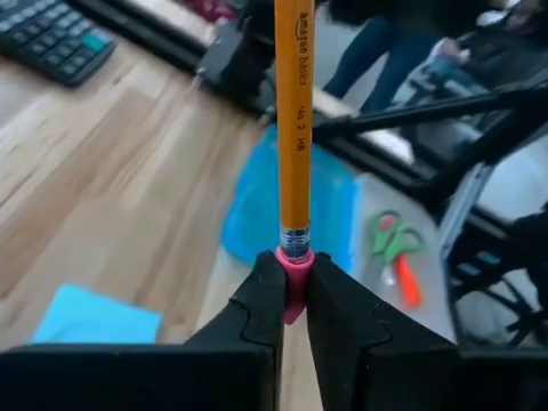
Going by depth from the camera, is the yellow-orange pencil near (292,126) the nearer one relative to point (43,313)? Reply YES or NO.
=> YES.
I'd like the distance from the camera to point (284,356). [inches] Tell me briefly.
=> From the lens, point (284,356) is about 12.9 inches away.
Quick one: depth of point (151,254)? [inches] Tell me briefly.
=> The distance between the lens and point (151,254) is 12.9 inches.
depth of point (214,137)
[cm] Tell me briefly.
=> Measured from the camera, point (214,137) is 47.2 centimeters away.
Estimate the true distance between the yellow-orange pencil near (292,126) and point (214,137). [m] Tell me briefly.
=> The yellow-orange pencil near (292,126) and point (214,137) are 0.404 meters apart.
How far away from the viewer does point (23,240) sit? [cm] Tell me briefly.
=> Point (23,240) lies at roughly 27.9 centimeters from the camera.
